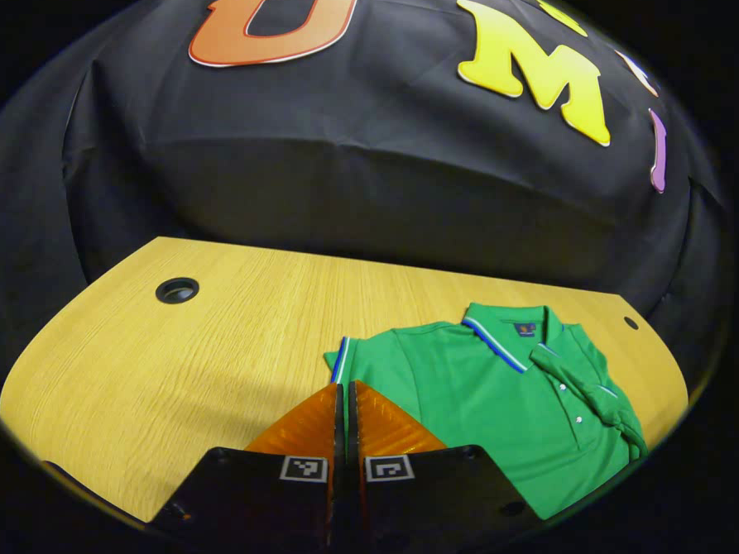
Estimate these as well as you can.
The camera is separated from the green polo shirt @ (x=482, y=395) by 19.2 cm.
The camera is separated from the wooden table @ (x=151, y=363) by 14.8 cm.
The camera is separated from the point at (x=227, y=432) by 12.5 cm.
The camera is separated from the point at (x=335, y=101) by 28.7 cm.
